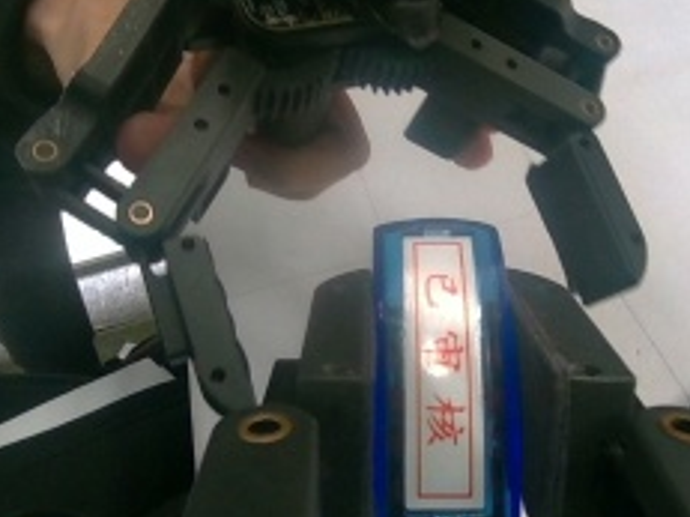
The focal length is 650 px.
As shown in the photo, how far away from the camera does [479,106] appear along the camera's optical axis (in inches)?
6.68

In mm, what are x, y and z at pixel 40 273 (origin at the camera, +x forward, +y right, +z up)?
(467, -213, -11)

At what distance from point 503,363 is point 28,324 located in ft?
1.565

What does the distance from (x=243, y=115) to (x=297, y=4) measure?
0.029 meters

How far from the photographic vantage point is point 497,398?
8.8 centimetres

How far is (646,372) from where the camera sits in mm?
261

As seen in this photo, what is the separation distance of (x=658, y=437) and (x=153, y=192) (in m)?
0.105

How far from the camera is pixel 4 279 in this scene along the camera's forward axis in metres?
0.459

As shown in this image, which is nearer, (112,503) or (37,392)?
(112,503)

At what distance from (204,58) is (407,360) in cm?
10.6

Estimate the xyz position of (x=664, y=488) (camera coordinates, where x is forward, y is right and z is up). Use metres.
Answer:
(0.060, 0.031, -0.022)

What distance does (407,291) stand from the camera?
0.309 ft

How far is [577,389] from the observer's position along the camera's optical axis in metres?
0.073

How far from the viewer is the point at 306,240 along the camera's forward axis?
0.349 m

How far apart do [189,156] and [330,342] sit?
2.81 inches

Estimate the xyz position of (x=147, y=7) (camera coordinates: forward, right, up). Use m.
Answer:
(0.149, -0.044, 0.056)

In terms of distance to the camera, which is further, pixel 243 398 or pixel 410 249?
pixel 243 398

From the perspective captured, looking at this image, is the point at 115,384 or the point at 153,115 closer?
the point at 153,115

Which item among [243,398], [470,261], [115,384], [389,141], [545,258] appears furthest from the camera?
[389,141]

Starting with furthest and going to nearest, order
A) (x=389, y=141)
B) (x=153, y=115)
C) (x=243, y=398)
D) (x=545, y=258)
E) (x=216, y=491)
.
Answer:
1. (x=389, y=141)
2. (x=545, y=258)
3. (x=153, y=115)
4. (x=243, y=398)
5. (x=216, y=491)

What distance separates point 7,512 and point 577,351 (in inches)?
11.20

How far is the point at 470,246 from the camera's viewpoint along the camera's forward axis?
0.099m

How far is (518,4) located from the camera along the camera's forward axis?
0.174m
